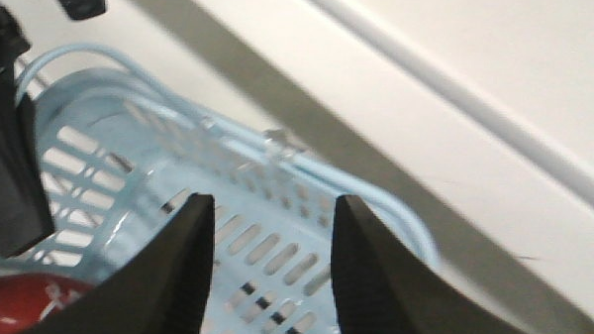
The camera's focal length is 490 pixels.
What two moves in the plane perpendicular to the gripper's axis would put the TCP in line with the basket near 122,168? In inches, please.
5.1 inches to the left, then 5.1 inches down

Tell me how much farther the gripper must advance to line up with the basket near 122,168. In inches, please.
~10.8 inches

